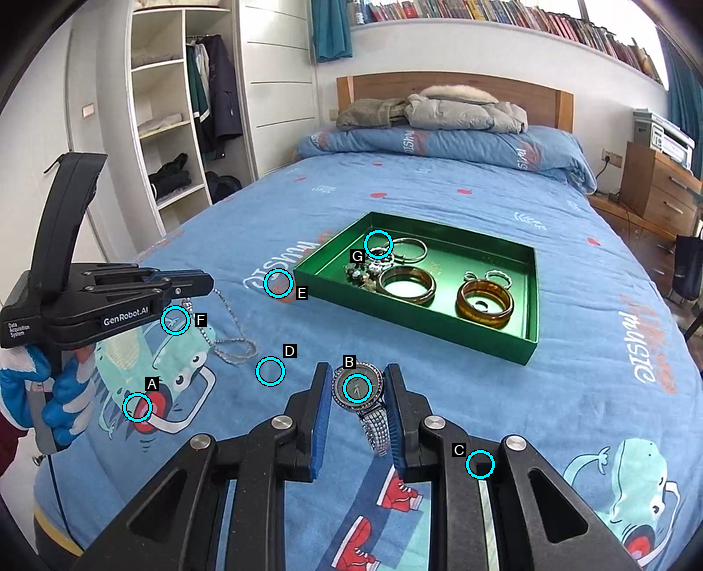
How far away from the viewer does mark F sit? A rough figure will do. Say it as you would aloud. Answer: thirty-four centimetres
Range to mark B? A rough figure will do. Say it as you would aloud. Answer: eleven centimetres
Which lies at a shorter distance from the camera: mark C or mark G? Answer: mark C
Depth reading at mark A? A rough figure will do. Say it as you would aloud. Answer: twenty-three centimetres
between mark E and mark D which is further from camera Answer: mark E
